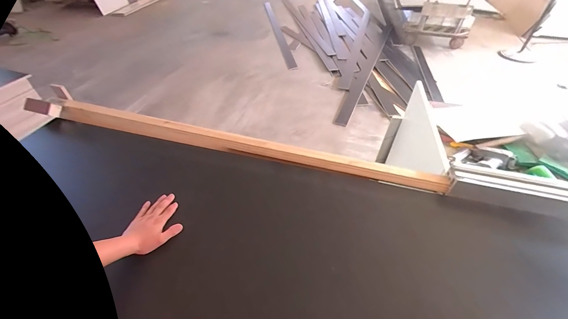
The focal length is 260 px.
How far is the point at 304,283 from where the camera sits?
0.583 m

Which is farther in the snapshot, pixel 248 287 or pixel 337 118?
pixel 337 118

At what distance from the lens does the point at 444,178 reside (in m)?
0.733

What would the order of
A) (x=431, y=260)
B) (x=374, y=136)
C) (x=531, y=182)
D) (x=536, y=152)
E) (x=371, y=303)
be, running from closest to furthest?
(x=371, y=303) → (x=431, y=260) → (x=531, y=182) → (x=536, y=152) → (x=374, y=136)

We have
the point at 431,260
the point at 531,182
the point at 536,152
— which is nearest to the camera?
the point at 431,260

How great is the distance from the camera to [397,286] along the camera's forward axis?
572mm

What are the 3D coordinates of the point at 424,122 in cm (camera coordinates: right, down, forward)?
(72.0, -19.0, 133.8)

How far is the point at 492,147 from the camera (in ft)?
3.177

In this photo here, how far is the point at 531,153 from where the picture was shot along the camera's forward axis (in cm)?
98.1

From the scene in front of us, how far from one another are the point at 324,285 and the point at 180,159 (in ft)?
2.100

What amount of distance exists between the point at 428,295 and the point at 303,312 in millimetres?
269

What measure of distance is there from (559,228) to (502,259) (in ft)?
0.688

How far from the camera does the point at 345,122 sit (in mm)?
2549

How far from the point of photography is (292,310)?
0.566m

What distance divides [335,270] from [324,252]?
0.150 feet

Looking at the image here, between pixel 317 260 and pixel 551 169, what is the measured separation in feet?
3.017

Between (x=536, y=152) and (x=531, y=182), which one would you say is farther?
(x=536, y=152)

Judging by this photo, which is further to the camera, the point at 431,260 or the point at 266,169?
the point at 266,169

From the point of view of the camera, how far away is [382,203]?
2.327ft

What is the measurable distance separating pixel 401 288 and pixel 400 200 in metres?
0.227

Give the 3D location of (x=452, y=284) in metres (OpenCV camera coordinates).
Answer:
(0.377, 0.280, 0.584)

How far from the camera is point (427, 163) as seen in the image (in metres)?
1.394

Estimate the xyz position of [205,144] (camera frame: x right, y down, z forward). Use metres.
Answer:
(-0.266, -0.051, 0.886)
